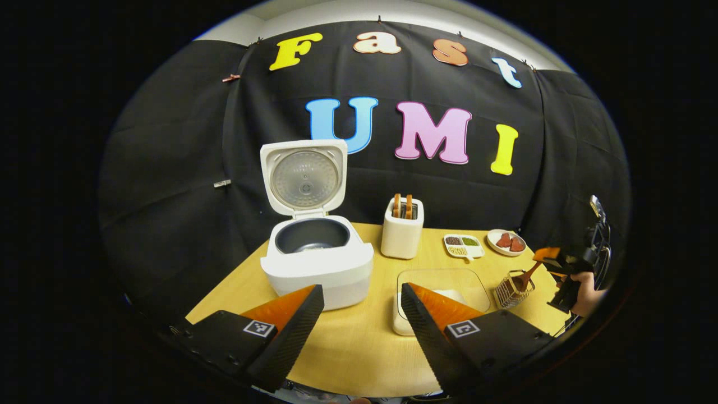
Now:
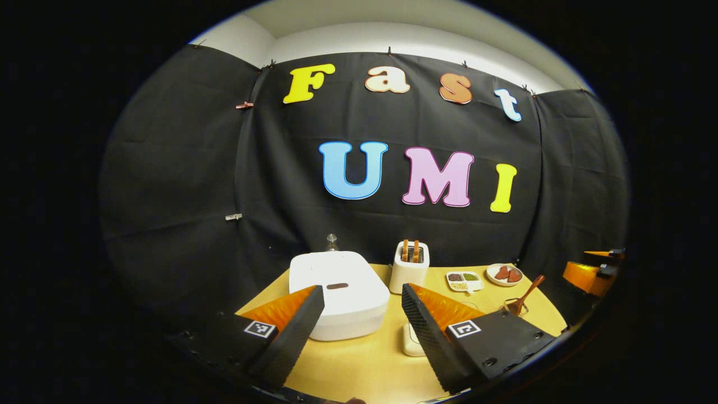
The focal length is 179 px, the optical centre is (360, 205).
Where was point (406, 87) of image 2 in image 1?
[397, 49]
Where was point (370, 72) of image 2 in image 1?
[359, 37]
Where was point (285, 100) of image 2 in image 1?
[271, 67]
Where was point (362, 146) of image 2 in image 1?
[351, 101]
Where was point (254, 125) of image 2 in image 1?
[241, 94]
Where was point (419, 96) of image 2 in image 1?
[411, 57]
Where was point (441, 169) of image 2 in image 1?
[436, 124]
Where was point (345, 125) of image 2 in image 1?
[333, 84]
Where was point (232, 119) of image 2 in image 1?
[219, 91]
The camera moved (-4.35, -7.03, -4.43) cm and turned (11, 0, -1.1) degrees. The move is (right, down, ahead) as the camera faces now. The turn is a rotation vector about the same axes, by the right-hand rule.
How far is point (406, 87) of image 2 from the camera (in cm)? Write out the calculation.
In image 1: (397, 49)
Lens distortion: too large to triangulate
Depth ≈ 71.7 cm
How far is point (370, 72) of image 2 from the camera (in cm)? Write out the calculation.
In image 1: (359, 37)
Lens distortion: too large to triangulate
Depth ≈ 72.1 cm
